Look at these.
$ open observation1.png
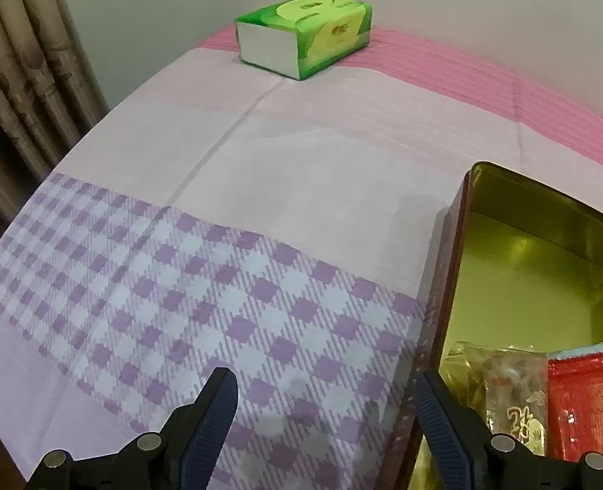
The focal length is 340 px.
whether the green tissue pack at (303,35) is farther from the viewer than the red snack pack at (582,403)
yes
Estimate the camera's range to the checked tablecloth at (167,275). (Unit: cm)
20.5 centimeters
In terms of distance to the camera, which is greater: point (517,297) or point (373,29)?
point (373,29)
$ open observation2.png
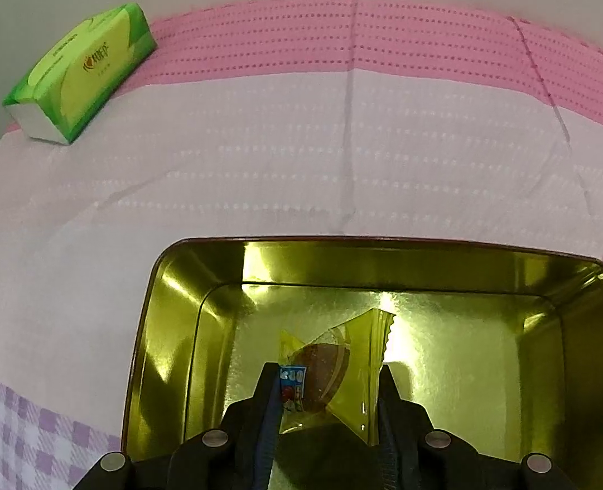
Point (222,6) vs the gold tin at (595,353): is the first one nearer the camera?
no
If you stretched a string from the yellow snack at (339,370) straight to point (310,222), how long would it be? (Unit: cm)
8.0 centimeters
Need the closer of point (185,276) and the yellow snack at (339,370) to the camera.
the yellow snack at (339,370)
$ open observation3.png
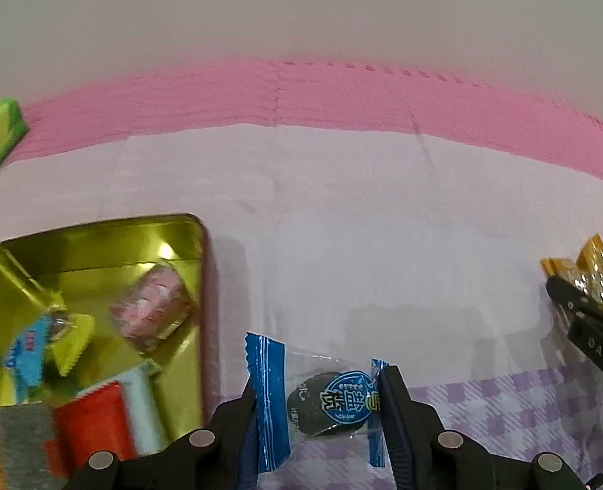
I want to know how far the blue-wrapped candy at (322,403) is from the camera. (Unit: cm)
10.0 centimeters
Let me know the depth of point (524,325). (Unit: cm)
20.6 centimeters
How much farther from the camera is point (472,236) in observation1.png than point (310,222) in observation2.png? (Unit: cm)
4.7 centimeters
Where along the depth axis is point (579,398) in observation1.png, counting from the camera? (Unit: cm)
12.4 centimeters
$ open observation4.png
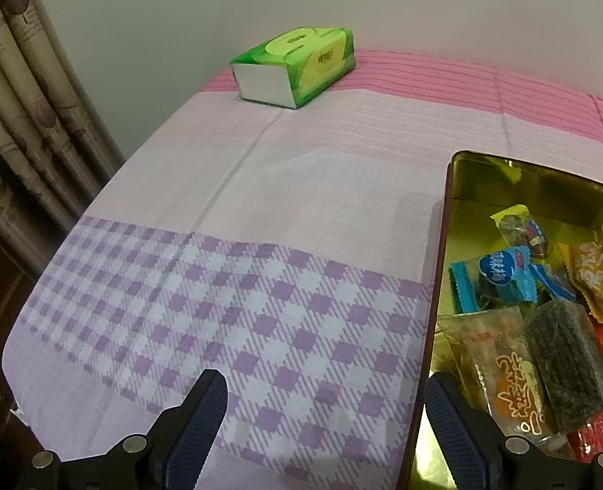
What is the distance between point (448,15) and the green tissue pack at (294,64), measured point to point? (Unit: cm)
24.5 centimeters
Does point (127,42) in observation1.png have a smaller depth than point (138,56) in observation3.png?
no
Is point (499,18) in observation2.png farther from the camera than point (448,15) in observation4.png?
no
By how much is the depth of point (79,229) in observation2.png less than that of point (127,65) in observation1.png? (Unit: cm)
47.8 centimeters
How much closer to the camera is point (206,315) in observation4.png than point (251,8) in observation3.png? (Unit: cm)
11.6 centimeters
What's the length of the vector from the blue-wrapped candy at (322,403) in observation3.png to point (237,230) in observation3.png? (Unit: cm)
16.5 centimeters
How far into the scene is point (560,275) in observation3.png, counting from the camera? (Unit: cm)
21.9 centimeters
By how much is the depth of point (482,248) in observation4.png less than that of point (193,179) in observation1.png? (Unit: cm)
3.5 centimeters
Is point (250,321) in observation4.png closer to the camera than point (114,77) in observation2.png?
yes
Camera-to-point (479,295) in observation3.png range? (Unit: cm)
22.0 centimeters
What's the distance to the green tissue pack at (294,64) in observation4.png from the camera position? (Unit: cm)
33.5 centimeters
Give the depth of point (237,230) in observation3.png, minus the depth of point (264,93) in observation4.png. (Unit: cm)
-13.7 centimeters
